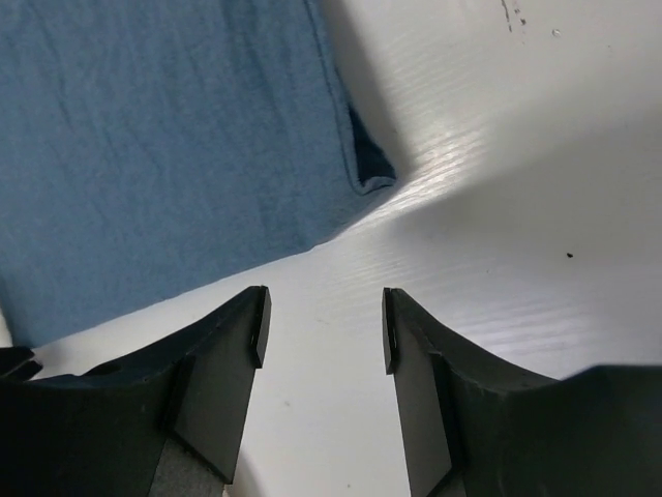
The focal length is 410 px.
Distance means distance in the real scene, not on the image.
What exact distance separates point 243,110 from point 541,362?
17.9cm

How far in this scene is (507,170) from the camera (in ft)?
0.505

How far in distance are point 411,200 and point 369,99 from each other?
46mm

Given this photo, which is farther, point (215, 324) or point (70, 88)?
point (70, 88)

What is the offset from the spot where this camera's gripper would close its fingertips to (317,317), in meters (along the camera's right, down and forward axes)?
(-0.007, 0.020, 0.073)

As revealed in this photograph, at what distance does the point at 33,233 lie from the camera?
34.1cm

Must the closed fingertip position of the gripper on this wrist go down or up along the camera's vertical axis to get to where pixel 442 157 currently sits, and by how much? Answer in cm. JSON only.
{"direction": "up", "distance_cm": 5.5}

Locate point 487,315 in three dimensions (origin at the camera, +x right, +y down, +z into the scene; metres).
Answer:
(0.063, 0.030, 0.174)

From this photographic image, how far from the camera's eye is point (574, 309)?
15.6 cm

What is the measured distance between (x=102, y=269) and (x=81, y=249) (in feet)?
0.088

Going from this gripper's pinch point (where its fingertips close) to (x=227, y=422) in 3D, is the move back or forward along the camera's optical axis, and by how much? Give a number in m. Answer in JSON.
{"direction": "back", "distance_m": 0.043}

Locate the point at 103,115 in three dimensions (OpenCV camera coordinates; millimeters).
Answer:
(-147, -81, 250)

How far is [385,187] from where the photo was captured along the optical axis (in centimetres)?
17.2

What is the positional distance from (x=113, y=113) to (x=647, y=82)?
265mm

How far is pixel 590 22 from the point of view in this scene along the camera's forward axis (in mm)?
129

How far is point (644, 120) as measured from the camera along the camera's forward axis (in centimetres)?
12.9

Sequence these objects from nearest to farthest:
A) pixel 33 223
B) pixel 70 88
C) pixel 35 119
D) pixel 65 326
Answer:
1. pixel 70 88
2. pixel 35 119
3. pixel 33 223
4. pixel 65 326

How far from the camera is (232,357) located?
0.359ft

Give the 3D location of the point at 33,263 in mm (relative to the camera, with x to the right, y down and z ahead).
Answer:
(-274, 16, 358)

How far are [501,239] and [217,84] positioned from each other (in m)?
0.154

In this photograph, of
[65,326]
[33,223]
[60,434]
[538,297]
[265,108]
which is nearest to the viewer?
[60,434]

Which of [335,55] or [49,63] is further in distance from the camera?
[49,63]

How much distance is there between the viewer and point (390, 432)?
22.0 centimetres

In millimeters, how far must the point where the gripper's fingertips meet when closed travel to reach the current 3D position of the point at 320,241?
59

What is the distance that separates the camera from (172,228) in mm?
254
